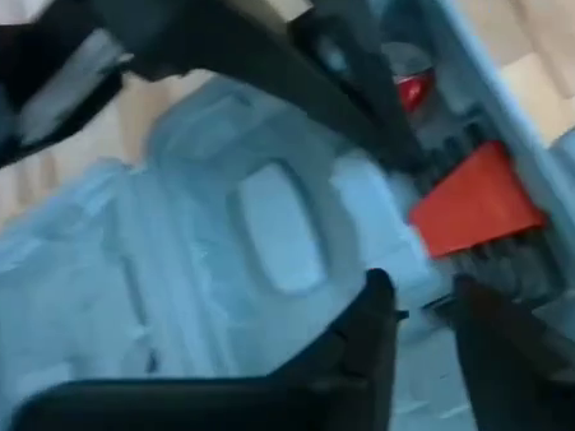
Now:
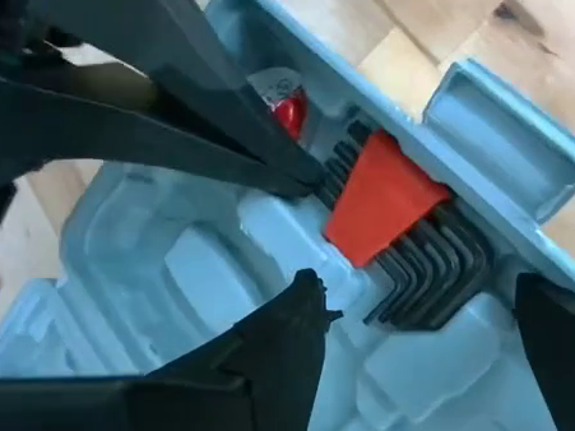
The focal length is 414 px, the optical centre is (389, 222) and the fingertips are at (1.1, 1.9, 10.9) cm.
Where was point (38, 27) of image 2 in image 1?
out of view
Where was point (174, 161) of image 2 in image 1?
[304, 101]
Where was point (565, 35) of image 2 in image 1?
out of view
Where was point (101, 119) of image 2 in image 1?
[263, 48]
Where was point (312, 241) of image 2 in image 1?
[398, 219]
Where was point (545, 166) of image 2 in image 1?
out of view
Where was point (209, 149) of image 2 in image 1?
[341, 102]
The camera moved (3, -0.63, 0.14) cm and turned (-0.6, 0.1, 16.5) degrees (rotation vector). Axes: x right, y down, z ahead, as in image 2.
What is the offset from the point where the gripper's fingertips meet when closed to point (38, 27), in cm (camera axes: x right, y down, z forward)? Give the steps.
Match in image 1: out of view, so can't triangulate
Depth ≈ 11.1 cm
Right of the camera = (x - centre x) × depth / focal length = (38 - 389) × 11.1 / 414 = -9.4 cm
Down from the camera = (y - centre y) × depth / focal length = (27 - 222) × 11.1 / 414 = -5.2 cm
From the fingertips = (right, down, depth) - fingertips = (-9.4, -5.2, 11.1) - (1.1, 1.9, 10.9) = (-10.5, -7.1, 0.2) cm
Would the fingertips close on that exact spot? no
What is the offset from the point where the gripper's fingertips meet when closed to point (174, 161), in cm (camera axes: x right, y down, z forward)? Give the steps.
Match in image 1: (304, 101)
Lens distortion: small
With the camera's turn undone = (304, 101) rotated by (0.6, -0.1, -16.5) degrees = (271, 126)
Shift in x = 271 - 174 = 97 px
Pixels from centre = 271 - 389 = -118 px
Depth = (focal length × move right - pixels from centre × move ahead) / shift = (414 × 3 - (-118) × 0.14) / 97 = (1242 - (-16.52)) / 97 = 1258.52 / 97 = 13.0 cm
Right of the camera = (x - centre x) × depth / focal length = (174 - 389) × 13.0 / 414 = -6.8 cm
Down from the camera = (y - centre y) × depth / focal length = (161 - 222) × 13.0 / 414 = -1.9 cm
From the fingertips = (right, down, depth) - fingertips = (-6.8, -1.9, 13.0) - (1.1, 1.9, 10.9) = (-7.9, -3.8, 2.1) cm
Would the fingertips close on that exact spot? no
